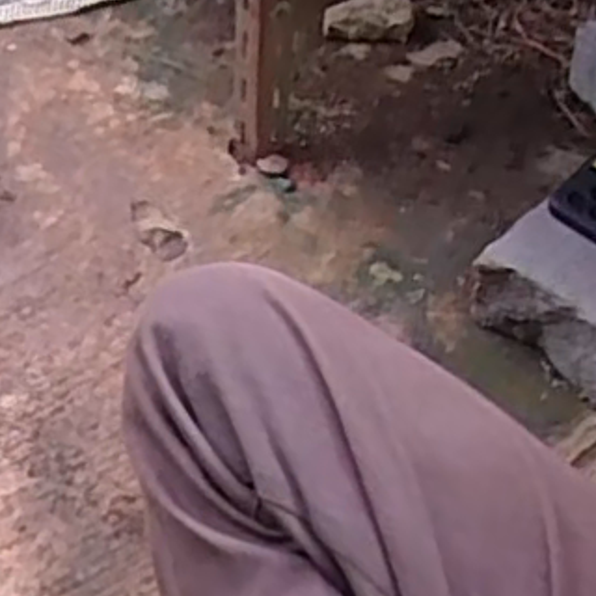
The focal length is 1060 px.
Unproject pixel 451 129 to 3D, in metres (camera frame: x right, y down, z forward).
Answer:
(0.154, -0.169, 1.046)

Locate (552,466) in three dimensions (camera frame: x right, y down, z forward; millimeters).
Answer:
(129, 85, 540)

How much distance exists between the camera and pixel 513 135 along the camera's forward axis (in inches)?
41.01

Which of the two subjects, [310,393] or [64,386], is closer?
[310,393]

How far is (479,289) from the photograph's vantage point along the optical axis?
2.797 feet

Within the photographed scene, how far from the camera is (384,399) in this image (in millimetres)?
532

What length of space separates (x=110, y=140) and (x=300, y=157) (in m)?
0.187

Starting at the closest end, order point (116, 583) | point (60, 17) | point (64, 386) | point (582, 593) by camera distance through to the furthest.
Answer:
point (582, 593)
point (116, 583)
point (64, 386)
point (60, 17)

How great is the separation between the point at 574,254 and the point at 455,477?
0.333 m

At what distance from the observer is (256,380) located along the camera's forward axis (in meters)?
0.530

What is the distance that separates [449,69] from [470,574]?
2.336 ft

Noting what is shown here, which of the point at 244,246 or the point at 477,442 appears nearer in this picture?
the point at 477,442

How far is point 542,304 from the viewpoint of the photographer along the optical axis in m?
0.810

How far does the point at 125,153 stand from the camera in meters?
1.021

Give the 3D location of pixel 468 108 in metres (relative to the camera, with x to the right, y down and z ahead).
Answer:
(0.175, -0.194, 1.070)

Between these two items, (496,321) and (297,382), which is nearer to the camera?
(297,382)

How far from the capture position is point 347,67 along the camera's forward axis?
1109 millimetres

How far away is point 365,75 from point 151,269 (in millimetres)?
330

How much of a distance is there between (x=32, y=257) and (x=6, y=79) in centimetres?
25.1

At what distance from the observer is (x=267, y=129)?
102.4 centimetres

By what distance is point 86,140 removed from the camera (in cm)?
102.8

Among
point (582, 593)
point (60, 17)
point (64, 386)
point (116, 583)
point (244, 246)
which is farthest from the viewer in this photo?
point (60, 17)

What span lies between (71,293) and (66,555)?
238 millimetres
